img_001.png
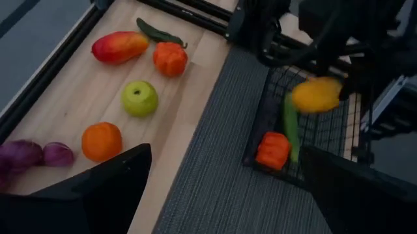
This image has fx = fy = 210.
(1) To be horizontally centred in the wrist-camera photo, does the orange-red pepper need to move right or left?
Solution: left
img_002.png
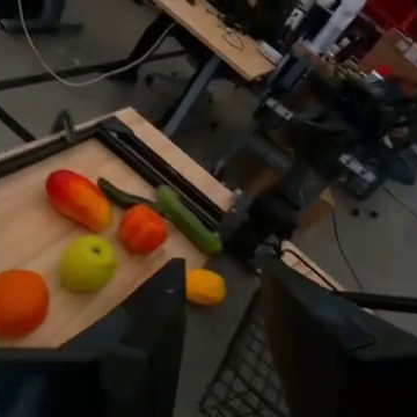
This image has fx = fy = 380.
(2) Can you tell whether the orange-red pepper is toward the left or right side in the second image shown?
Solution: left
